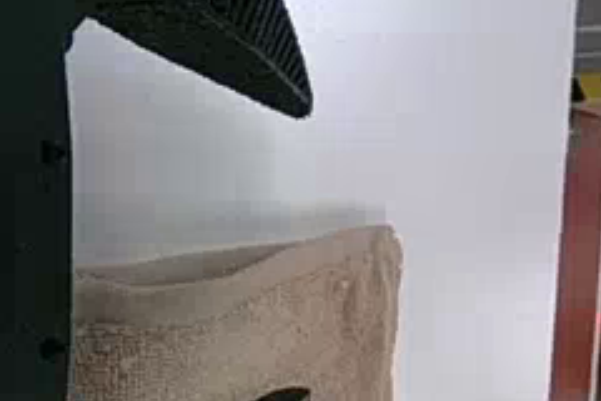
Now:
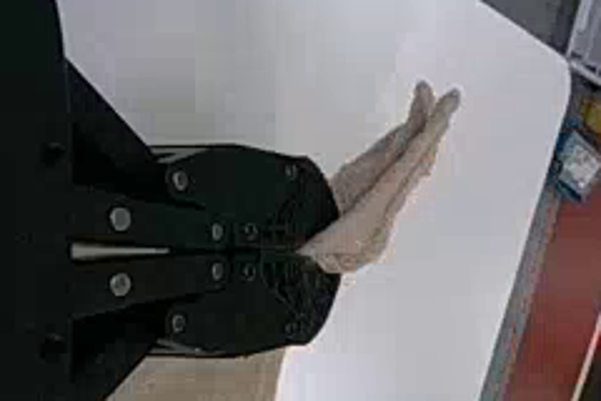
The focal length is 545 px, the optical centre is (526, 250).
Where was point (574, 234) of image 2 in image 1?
hidden
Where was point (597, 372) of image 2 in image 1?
out of view
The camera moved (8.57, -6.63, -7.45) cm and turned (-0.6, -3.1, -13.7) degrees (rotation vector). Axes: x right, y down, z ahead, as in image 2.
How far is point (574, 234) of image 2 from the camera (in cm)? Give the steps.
In image 1: hidden, so can't triangulate
Estimated depth ~ 272.5 cm
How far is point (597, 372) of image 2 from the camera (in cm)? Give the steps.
In image 1: out of view, so can't triangulate
Estimated depth ~ 364.0 cm
